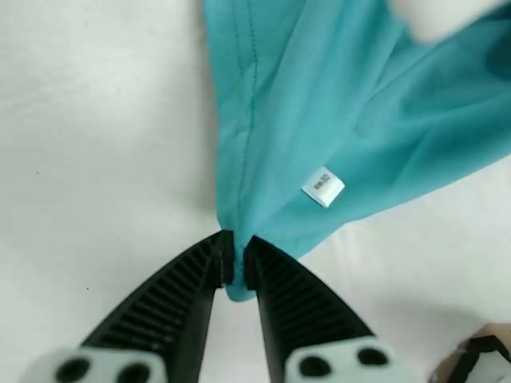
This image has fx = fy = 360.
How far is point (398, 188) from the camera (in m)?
0.17
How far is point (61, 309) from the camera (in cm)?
23.9
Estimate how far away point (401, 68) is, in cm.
15.4
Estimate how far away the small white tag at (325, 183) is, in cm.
16.9
